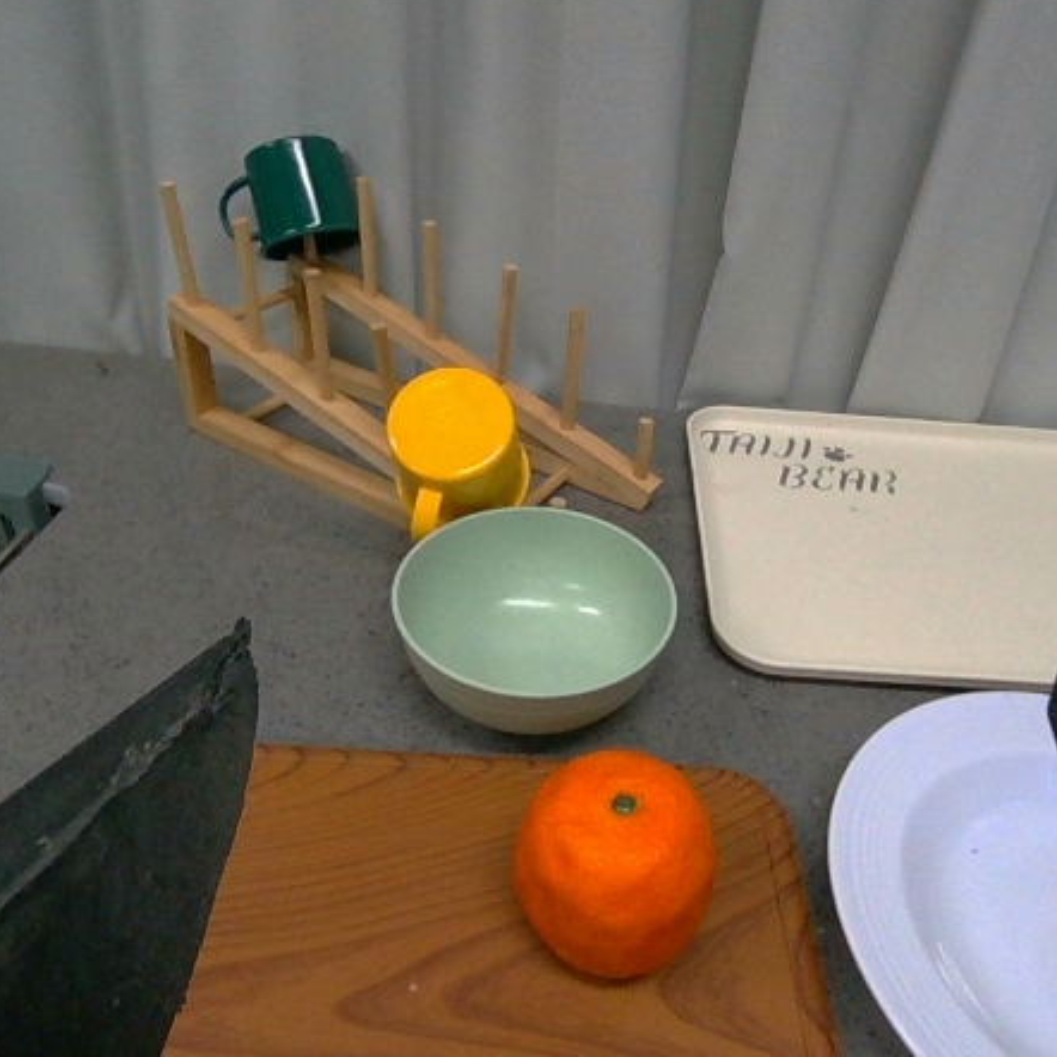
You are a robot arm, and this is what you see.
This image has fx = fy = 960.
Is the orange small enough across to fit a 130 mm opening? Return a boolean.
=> true
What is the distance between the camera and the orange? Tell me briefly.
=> The camera sees the orange at a depth of 321 mm.
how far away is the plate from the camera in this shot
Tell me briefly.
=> The estimated depth of the plate from the camera is 396 mm.
